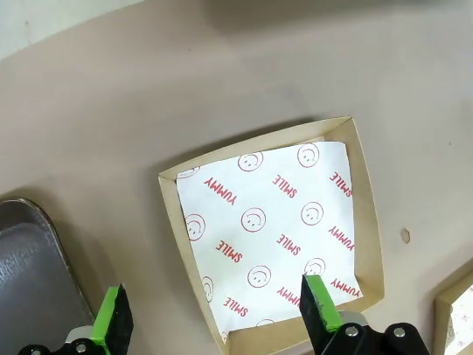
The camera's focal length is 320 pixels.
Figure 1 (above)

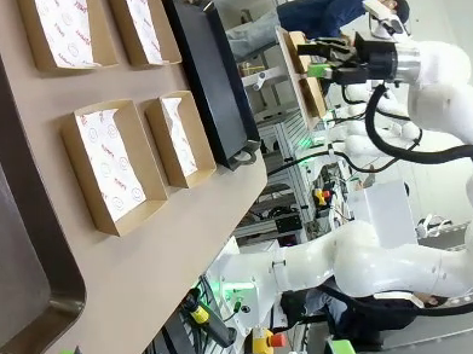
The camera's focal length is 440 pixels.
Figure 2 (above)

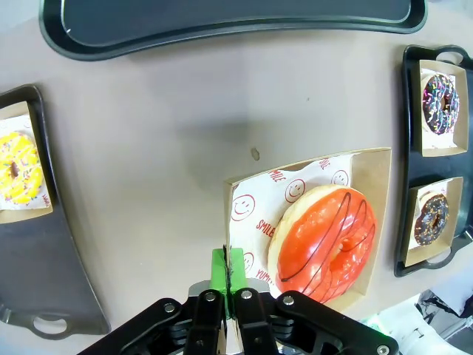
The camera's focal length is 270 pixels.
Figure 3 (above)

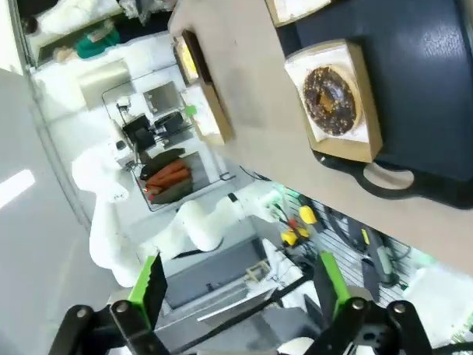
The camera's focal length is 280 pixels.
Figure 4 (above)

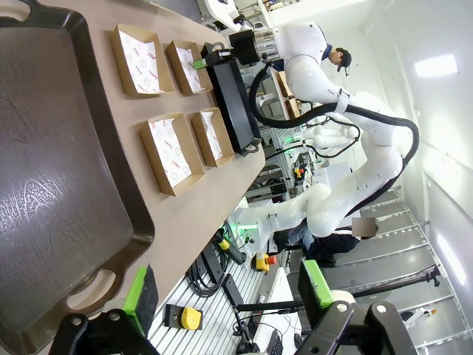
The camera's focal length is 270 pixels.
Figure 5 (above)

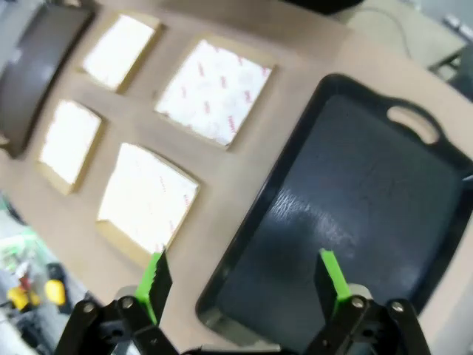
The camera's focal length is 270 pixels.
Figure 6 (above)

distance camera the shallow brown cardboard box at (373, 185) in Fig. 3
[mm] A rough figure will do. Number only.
180
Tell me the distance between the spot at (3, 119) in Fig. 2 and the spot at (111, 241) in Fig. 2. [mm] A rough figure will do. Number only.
196
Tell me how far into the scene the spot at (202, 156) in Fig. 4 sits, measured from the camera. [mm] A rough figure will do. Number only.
4395
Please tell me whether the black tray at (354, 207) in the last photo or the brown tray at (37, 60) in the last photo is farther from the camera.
brown tray
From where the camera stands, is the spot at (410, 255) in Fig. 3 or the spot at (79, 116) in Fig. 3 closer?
spot at (79, 116) in Fig. 3
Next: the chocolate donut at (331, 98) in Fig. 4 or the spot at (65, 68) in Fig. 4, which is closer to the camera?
chocolate donut at (331, 98) in Fig. 4
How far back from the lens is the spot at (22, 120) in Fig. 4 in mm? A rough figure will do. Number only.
2821
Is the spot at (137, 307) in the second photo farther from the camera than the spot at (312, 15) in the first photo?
Yes.
